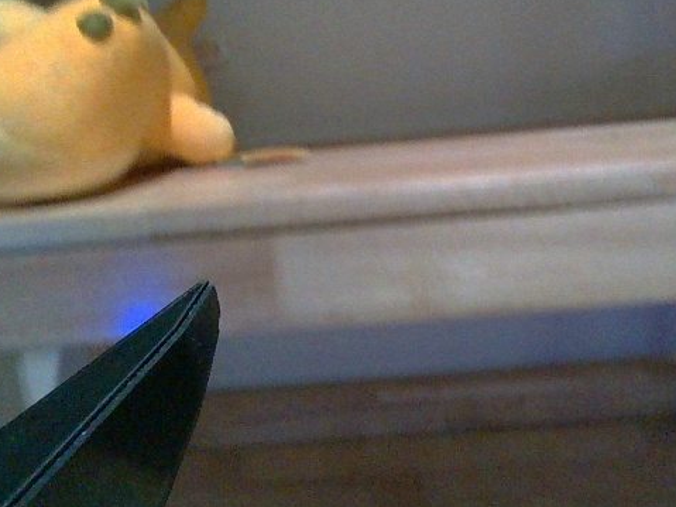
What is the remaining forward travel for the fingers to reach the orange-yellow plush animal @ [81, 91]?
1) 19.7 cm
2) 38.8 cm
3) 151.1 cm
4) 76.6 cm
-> 1)
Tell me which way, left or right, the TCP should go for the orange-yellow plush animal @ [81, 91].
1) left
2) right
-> 1)
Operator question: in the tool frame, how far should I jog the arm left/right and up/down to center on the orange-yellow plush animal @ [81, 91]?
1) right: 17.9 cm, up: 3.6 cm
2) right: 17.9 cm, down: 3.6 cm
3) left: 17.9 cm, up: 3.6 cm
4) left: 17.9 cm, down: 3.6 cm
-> 4)
